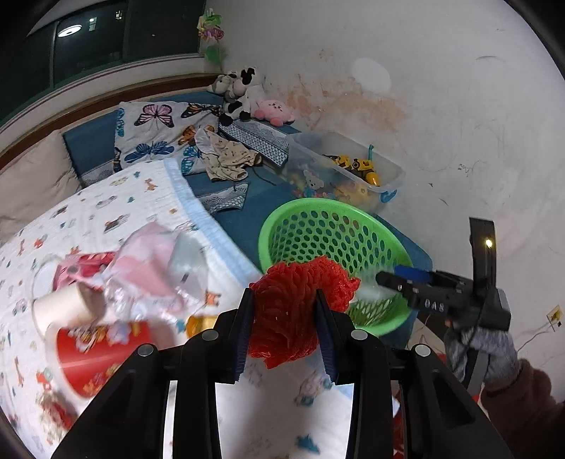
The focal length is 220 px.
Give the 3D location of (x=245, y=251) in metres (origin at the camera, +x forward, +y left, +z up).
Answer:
(0.691, 0.117, -0.037)

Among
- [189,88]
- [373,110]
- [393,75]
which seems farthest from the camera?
[189,88]

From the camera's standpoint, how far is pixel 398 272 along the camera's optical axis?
286mm

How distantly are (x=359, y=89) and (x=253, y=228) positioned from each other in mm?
755

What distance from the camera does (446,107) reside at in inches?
20.00

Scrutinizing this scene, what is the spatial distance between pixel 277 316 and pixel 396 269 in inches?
9.94

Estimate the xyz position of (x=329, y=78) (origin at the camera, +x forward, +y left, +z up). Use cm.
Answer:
(80.0, -22.4, 76.6)

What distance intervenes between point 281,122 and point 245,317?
1.158 meters

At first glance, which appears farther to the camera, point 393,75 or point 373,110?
point 373,110

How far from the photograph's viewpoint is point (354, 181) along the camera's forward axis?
0.638 metres

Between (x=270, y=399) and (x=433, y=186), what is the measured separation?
0.894 metres

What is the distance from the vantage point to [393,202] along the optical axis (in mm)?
870

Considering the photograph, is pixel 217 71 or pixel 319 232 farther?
pixel 217 71

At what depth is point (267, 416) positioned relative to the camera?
16.5 centimetres

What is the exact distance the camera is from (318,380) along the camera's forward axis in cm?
19.9

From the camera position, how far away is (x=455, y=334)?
166mm

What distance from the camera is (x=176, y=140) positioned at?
3.040ft
